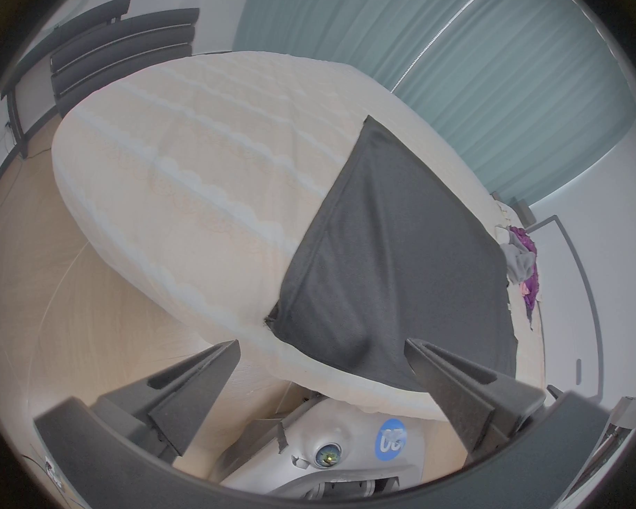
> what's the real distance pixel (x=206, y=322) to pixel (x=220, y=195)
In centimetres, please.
10.0
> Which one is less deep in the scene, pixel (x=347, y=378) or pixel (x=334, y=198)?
pixel (x=347, y=378)
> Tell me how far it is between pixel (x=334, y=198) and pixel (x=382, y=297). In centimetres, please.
11.1
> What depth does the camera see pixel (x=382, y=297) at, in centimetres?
15.8
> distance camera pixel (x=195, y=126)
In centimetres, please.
14.8
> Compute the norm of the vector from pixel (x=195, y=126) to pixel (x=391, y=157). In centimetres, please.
29.7
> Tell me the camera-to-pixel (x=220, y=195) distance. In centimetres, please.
13.4
